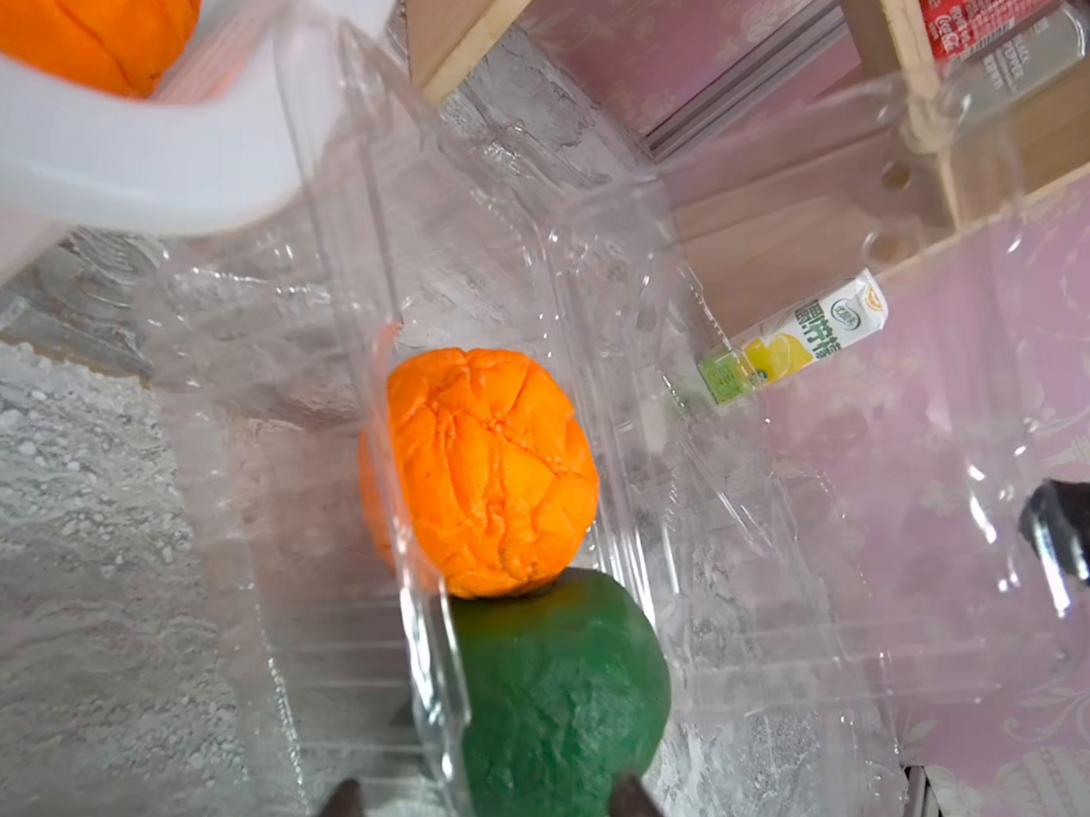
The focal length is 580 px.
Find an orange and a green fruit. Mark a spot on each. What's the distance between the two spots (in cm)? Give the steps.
Orange: at (498, 473), depth ≈ 14.3 cm
Green fruit: at (561, 653), depth ≈ 14.0 cm
Offset in the image plane ≈ 4.3 cm
Depth offset = 14.3 - 14.0 = 0.3 cm
Distance = √(offset in the image plane² + depth offset²) = √(4.3² + 0.3²) = 4.3 cm
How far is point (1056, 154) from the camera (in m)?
0.427
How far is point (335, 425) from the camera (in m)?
0.205
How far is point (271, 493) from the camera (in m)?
0.178
